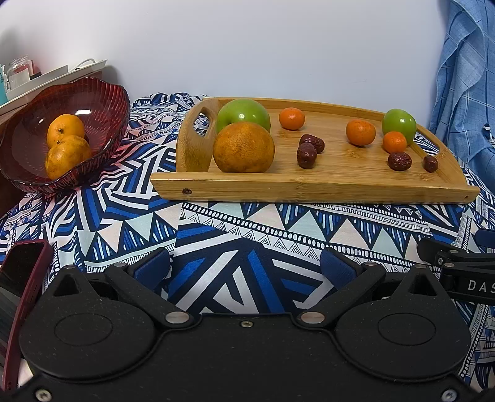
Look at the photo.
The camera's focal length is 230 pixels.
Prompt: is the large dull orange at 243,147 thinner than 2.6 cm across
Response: no

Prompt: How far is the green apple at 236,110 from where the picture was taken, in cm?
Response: It's roughly 21.3 cm from the lens.

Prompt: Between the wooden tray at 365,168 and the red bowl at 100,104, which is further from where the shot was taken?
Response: The red bowl is more distant.

